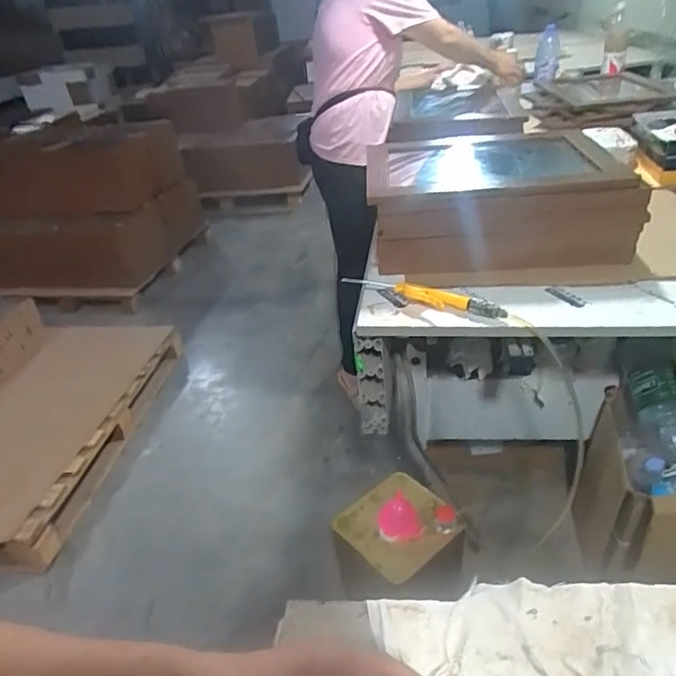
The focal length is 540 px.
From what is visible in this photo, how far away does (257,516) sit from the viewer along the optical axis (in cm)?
167.8

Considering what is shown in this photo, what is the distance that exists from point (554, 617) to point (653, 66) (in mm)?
2653

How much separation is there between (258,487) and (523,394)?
946 millimetres

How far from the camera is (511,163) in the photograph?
1095mm

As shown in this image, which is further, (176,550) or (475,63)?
(475,63)

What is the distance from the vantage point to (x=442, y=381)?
1.319m

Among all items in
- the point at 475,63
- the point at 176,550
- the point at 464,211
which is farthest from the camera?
the point at 475,63

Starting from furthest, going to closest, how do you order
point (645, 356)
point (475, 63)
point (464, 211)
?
point (475, 63) > point (645, 356) > point (464, 211)

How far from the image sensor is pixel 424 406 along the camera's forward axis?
4.493ft

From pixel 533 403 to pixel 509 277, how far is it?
435 mm

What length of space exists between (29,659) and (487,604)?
33.1 cm

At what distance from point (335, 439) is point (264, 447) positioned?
27.1 centimetres

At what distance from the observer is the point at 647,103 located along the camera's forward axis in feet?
5.131

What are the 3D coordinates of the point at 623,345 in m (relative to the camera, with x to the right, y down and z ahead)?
(0.636, 0.019, 1.164)

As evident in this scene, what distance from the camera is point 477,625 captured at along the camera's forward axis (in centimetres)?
42.1

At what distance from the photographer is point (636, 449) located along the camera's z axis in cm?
118.5

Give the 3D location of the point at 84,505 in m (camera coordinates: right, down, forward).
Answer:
(-0.873, 0.585, 1.875)

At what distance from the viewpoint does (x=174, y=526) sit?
1692mm

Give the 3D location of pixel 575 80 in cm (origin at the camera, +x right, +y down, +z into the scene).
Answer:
(88.8, -95.1, 204.1)

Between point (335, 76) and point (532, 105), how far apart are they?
0.739m

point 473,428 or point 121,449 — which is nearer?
point 473,428

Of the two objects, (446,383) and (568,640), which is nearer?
(568,640)

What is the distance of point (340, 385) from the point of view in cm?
215.9
